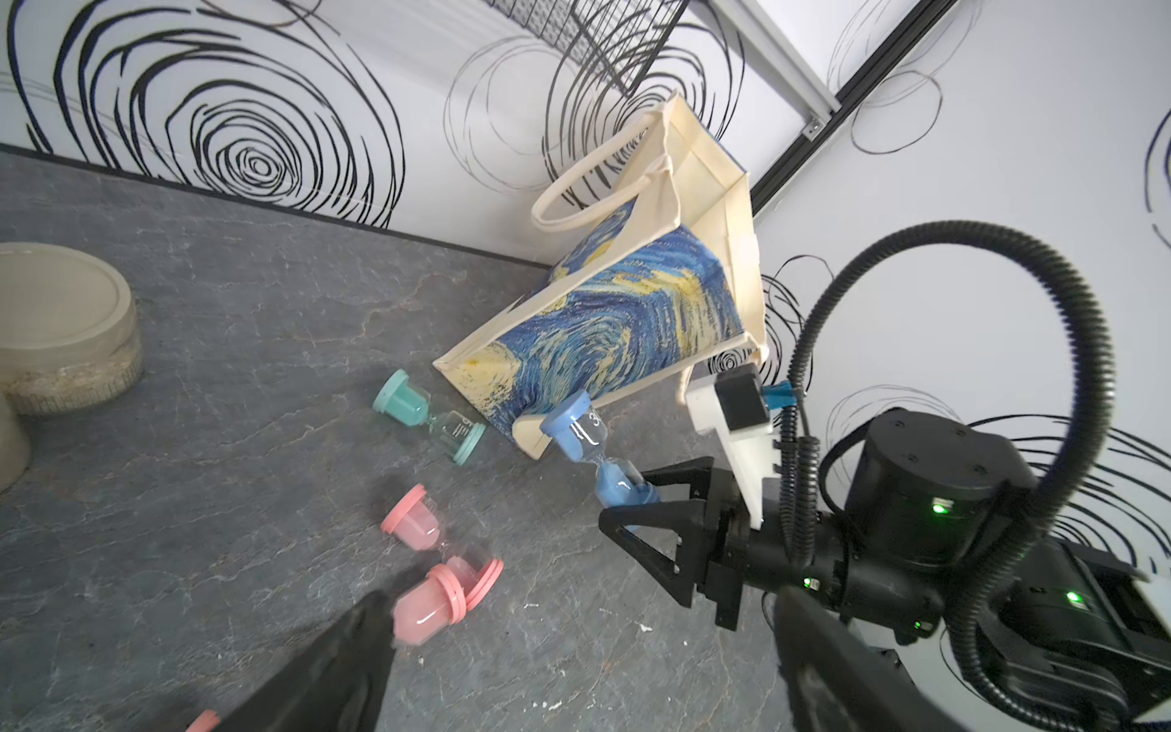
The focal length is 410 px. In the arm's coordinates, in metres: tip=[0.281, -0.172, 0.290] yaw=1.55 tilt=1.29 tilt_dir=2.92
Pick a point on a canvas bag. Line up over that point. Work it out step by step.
Canvas bag: at (648, 301)
Going straight down, the gripper lands at: (340, 720)
Offset right in the picture ≈ 0.128 m
Offset up in the picture ≈ 0.281 m
Picture right, in the arm's axes = (cos(yaw), sin(yaw)) = (cos(1.55), sin(1.55)) = (0.021, 1.000)
Picture up, in the arm's axes = (-sin(yaw), cos(yaw)) = (-1.000, 0.021)
Move = offset right × picture right + offset up × picture up = 0.128 × (0.021, 1.000) + 0.281 × (-1.000, 0.021) = (-0.278, 0.134) m
Goal = tip + move = (0.281, -0.172) + (-0.278, 0.134) = (0.003, -0.038) m
Distance to move = √((-0.278)² + 0.134²) = 0.309 m
Already lined up (within 0.02 m)? 0.309 ≥ 0.02, so no
